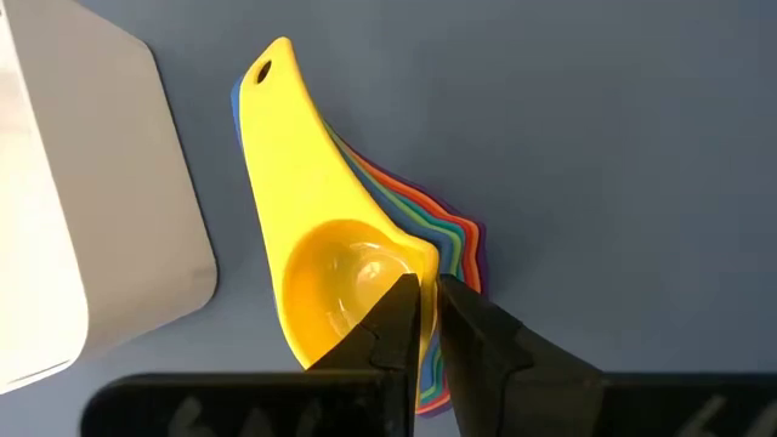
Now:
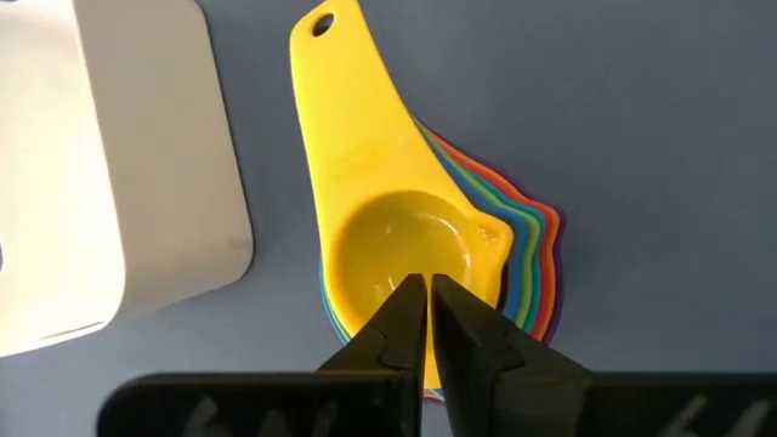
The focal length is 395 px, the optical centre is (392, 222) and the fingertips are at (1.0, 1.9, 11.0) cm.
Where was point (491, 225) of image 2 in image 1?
[416, 246]
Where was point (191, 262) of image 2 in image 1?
[155, 295]
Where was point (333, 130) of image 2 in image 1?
[275, 169]
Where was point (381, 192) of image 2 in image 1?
[321, 223]
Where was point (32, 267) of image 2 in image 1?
out of view
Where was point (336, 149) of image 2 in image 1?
[279, 189]
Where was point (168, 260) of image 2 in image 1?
[131, 295]
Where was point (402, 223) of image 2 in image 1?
[343, 246]
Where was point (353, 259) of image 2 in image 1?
[303, 288]
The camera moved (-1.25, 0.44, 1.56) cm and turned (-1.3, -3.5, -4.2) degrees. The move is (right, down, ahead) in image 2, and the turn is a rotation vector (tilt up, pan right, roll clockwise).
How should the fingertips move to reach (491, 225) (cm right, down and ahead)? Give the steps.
In image 1: (416, 246)
Lens distortion: small
With the camera's turn undone = (416, 246) rotated by (1.3, 3.5, 4.2) degrees = (439, 240)
Shift in x = 439 − 491 = -52 px
Pixels from centre = 439 − 392 = 47 px
Depth = (focal length × move right − pixels from centre × move ahead) / shift = (395 × (-1.25) − 47 × 1.56) / (-52) = (-493.75 − 73.32) / (-52) = -567.07 / (-52) = 10.9 cm
Right of the camera = (x − centre x) × depth / focal length = (491 − 392) × 10.9 / 395 = 2.7 cm
Down from the camera = (y − centre y) × depth / focal length = (225 − 222) × 10.9 / 395 = 0.1 cm
From the fingertips = (right, down, depth) − fingertips = (2.7, 0.1, 10.9) − (1.0, 1.9, 11.0) = (1.7, -1.8, -0.1) cm
Would the fingertips close on that exact spot? maybe
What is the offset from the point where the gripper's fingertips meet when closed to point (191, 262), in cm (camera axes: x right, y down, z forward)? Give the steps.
In image 1: (155, 295)
Lens distortion: small
With the camera's turn undone = (155, 295) rotated by (1.3, 3.5, 4.2) degrees = (183, 267)
Shift in x = 183 − 191 = -8 px, too small to triangulate
Estimated depth ≈ 18.3 cm
Right of the camera = (x − centre x) × depth / focal length = (191 − 392) × 18.3 / 395 = -9.3 cm
Down from the camera = (y − centre y) × depth / focal length = (262 − 222) × 18.3 / 395 = 1.9 cm
From the fingertips = (right, down, depth) − fingertips = (-9.3, 1.9, 18.3) − (1.0, 1.9, 11.0) = (-10.3, 0.0, 7.3) cm
Would the fingertips close on that exact spot? no
